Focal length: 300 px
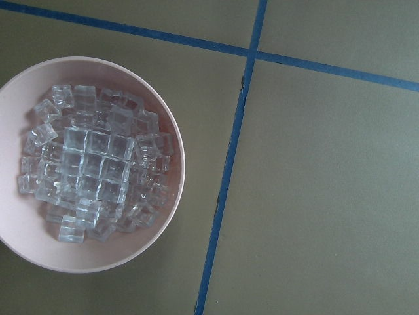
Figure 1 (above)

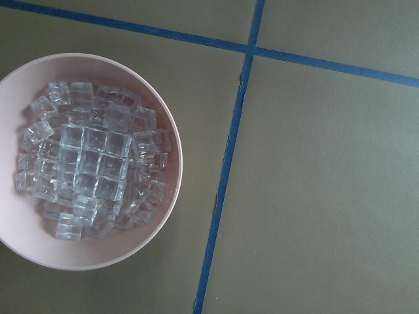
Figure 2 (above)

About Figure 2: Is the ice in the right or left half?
left
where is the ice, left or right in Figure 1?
left
